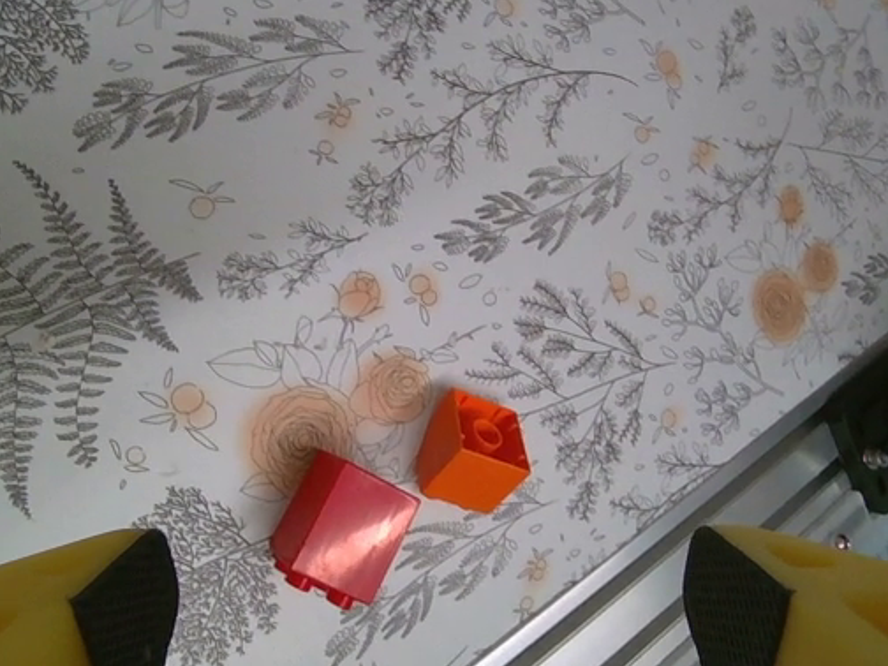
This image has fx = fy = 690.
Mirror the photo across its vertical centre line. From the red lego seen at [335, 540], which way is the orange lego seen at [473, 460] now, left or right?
left
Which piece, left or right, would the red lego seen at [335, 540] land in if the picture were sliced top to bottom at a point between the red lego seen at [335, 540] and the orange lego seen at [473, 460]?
left
